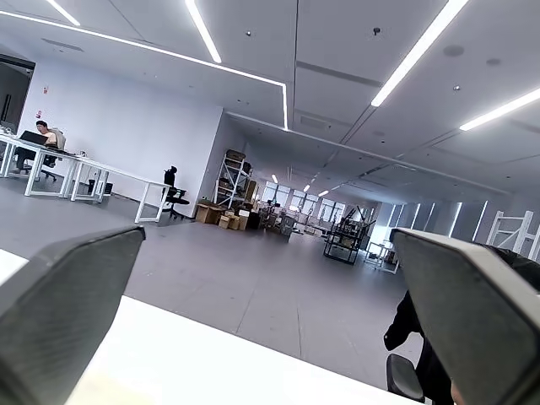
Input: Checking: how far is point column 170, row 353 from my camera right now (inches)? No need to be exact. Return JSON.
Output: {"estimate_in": 14}
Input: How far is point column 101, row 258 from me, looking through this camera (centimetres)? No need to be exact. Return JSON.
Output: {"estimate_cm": 7}
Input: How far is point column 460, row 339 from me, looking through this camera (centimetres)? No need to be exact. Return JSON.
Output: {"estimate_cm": 6}
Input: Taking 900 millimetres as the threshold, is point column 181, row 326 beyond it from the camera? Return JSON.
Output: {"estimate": false}
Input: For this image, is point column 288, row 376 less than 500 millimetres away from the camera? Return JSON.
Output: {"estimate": true}
